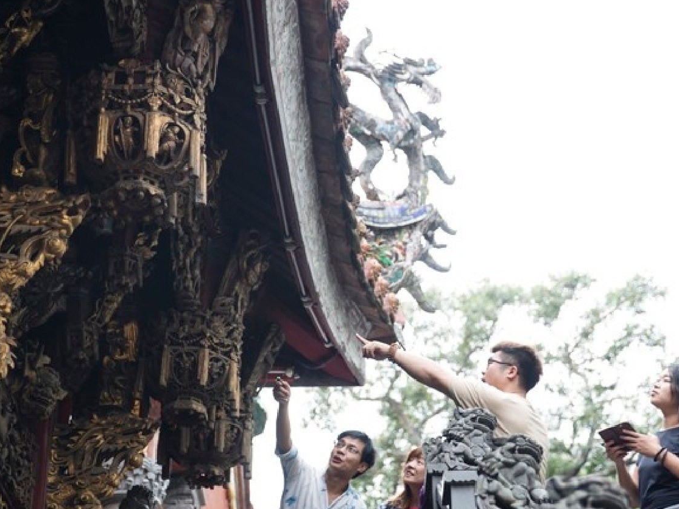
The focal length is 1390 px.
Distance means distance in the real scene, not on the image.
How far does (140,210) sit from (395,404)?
20.6 m

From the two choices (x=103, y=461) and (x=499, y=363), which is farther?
(x=103, y=461)

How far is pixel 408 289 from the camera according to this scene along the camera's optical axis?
14891 mm

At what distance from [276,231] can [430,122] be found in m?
8.95

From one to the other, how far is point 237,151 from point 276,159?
603 mm

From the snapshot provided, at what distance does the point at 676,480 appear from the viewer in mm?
5946

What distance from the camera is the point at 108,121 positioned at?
17.1 ft

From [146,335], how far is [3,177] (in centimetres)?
197

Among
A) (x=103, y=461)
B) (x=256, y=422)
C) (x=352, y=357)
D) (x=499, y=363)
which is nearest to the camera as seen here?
(x=499, y=363)

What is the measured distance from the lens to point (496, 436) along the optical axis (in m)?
5.39

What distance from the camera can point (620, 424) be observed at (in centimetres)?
598

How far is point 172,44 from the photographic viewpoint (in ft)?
17.8

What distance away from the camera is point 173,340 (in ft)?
23.3

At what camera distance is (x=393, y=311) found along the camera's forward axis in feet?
30.3

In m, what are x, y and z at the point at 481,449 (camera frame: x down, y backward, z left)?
(0.76, -5.44, -0.56)

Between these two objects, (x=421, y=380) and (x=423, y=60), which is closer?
(x=421, y=380)

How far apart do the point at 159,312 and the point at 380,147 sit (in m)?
8.87

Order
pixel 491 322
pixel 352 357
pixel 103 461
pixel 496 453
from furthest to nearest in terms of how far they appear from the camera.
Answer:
pixel 491 322 → pixel 352 357 → pixel 103 461 → pixel 496 453

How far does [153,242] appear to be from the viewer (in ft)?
20.7

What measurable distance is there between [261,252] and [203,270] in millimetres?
322

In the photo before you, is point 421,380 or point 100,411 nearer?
point 421,380

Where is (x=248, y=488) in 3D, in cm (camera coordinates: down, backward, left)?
(364, -2154, 141)

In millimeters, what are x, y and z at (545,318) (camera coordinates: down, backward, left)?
(1248, -27378, -4043)
